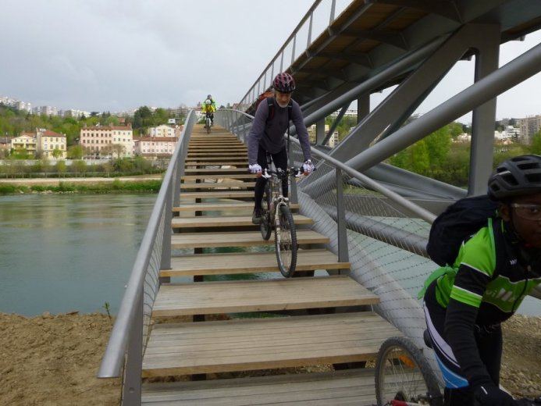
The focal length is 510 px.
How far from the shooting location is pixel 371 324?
3.64 metres

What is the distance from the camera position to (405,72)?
1049 centimetres

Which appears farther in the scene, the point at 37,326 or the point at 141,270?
the point at 37,326

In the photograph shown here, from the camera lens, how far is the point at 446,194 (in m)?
8.11

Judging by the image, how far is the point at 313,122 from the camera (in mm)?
13001

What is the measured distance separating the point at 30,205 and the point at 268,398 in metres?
57.4

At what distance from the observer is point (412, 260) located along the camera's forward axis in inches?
626

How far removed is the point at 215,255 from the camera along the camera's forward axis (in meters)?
5.06

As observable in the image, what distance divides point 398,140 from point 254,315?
520cm

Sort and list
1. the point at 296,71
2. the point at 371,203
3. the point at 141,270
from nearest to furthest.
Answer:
the point at 141,270 → the point at 371,203 → the point at 296,71

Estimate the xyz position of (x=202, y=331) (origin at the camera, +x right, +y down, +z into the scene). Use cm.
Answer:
(-47, 88, 352)

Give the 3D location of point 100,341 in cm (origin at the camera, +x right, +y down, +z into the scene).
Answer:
(-248, 202, 749)

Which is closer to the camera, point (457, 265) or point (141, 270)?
point (457, 265)

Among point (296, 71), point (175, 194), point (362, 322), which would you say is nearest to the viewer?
point (362, 322)

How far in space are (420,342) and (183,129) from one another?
9.26 metres

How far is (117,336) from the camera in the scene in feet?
5.40

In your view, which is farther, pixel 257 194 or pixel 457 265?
pixel 257 194

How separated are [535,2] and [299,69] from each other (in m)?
6.41

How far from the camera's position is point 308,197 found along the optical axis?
6633 mm

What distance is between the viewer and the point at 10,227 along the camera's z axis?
38071mm

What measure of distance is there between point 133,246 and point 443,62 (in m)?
26.7

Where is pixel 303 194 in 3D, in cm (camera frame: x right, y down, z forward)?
(44, -11, 683)

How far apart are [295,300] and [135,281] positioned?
1.94m
